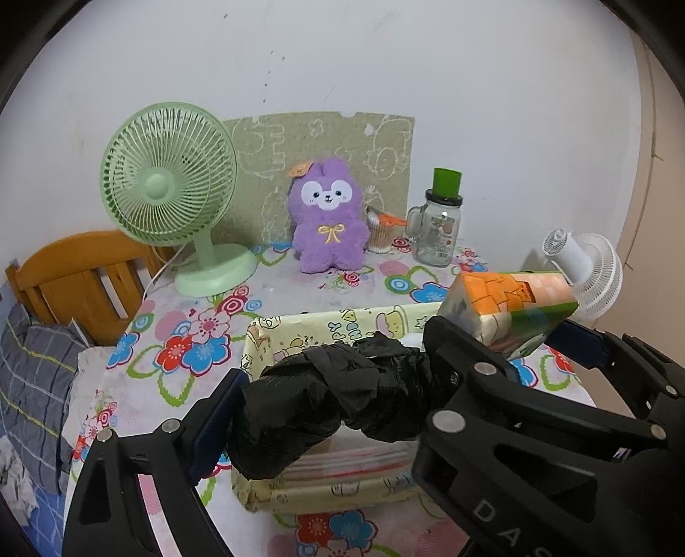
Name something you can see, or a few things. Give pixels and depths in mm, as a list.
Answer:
- cartoon-print box [342,325]: 236 mm
- crumpled black bag [342,393]: 78 mm

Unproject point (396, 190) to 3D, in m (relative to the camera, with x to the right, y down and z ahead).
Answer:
(0.112, -0.240, 0.538)

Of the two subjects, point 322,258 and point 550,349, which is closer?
point 550,349

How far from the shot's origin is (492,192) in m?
0.558

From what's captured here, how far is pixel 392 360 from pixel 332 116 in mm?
505

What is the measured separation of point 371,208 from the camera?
0.542 m

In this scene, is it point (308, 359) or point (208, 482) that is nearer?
point (308, 359)

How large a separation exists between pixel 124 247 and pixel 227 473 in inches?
22.74

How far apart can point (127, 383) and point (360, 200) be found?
1.609 ft

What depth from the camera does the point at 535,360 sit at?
30.2cm

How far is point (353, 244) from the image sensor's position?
0.456 m

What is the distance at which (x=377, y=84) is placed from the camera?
389 mm

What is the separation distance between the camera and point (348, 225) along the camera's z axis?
0.446 meters

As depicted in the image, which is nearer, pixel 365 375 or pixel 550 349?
pixel 365 375

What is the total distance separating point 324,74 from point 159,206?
0.383 m

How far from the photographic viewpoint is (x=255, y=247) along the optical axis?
55.1 centimetres

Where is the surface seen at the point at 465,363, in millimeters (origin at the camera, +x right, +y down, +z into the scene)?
(40, 21, 79)

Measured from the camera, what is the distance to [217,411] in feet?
0.247
